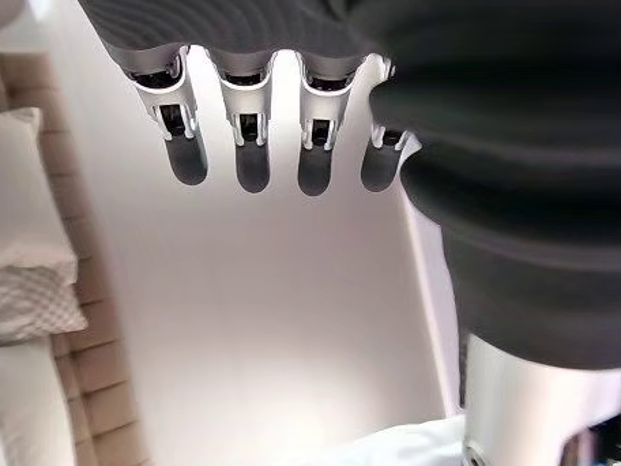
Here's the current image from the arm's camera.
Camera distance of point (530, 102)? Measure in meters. ~0.052 m.
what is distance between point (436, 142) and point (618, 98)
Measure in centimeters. ~2.2 cm.
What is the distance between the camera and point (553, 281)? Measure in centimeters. ~6.3 cm.
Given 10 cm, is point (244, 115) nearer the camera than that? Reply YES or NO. NO.
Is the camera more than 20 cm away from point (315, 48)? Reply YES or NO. NO.
